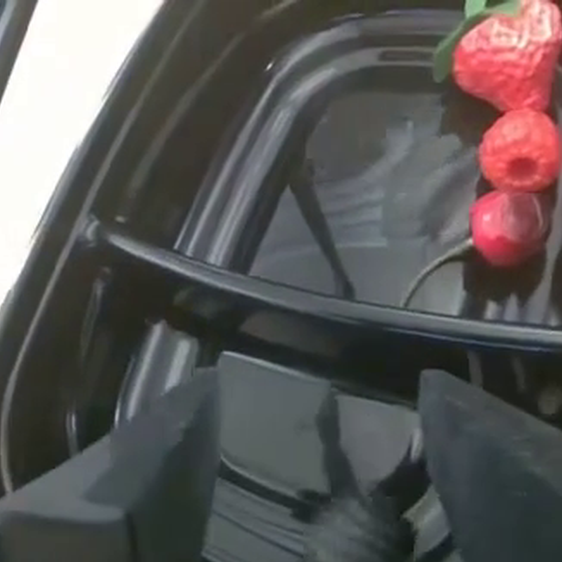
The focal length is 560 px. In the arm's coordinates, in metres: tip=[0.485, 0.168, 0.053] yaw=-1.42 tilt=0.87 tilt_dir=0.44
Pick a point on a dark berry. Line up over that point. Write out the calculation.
Dark berry: at (354, 538)
Where the gripper would land: (373, 457)
Error right in the image ≈ -0.006 m
Error up in the image ≈ -0.020 m
Image right, in the arm's axes = (cos(yaw), sin(yaw)) = (cos(-1.42), sin(-1.42)) = (0.150, -0.989)
Image up, in the arm's axes = (-sin(yaw), cos(yaw)) = (0.989, 0.150)
Move = error right × image right + error up × image up = -0.006 × (0.150, -0.989) + (-0.020) × (0.989, 0.150) = (-0.021, 0.003) m
New position = tip + move = (0.485, 0.168) + (-0.021, 0.003) = (0.464, 0.171) m
Length of the move = √((-0.021)² + 0.003²) = 0.021 m
Already lined up (within 0.02 m)? 0.021 ≥ 0.02, so no
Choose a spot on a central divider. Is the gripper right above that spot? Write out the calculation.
Central divider: at (345, 307)
Where the gripper would land: (373, 457)
Error right in the image ≈ 0.001 m
Error up in the image ≈ 0.028 m
Image right, in the arm's axes = (cos(yaw), sin(yaw)) = (cos(-1.42), sin(-1.42)) = (0.150, -0.989)
Image up, in the arm's axes = (-sin(yaw), cos(yaw)) = (0.989, 0.150)
Move = error right × image right + error up × image up = 0.001 × (0.150, -0.989) + 0.028 × (0.989, 0.150) = (0.028, 0.003) m
New position = tip + move = (0.485, 0.168) + (0.028, 0.003) = (0.513, 0.171) m
Length of the move = √(0.028² + 0.003²) = 0.028 m
Lined up (within 0.02 m)? 0.028 ≥ 0.02, so no
